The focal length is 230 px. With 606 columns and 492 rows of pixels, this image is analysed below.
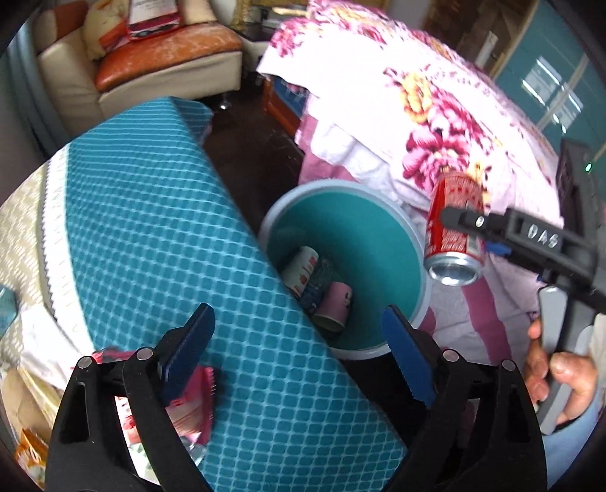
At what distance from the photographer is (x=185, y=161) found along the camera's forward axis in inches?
8.92

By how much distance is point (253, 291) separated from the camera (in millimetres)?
184

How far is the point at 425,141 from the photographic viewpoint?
29.3 cm

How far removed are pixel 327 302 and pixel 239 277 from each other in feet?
0.981

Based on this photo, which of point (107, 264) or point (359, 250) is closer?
point (107, 264)

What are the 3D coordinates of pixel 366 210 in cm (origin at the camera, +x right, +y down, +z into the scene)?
(10.9, -5.6, 35.0)

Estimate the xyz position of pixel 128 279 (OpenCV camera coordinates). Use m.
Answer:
(-0.150, 0.029, 0.167)

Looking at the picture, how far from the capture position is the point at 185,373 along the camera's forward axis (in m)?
0.071

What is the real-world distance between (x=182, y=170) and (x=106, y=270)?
0.430 feet

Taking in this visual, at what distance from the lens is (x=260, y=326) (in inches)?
6.84

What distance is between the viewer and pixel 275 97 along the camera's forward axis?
0.689 m

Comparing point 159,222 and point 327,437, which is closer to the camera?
point 327,437

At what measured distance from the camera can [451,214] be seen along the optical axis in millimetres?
156

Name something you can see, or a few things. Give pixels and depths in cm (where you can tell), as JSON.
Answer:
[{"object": "sofa", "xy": [159, 57]}, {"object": "teal checked cloth", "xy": [152, 235], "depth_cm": 18.8}, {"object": "pink cup", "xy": [335, 305], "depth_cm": 44.9}, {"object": "pink snack wrapper", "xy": [189, 409], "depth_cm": 10.7}, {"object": "round teal trash bin", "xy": [379, 223], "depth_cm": 35.5}, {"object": "white cup", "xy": [303, 271], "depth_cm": 42.8}]

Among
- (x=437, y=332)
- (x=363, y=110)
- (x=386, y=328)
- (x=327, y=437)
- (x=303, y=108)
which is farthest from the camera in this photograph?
(x=303, y=108)

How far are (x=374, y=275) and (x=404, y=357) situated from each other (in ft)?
1.172

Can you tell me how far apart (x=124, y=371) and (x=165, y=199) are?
19.2 centimetres

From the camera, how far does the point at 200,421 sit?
11.3 centimetres
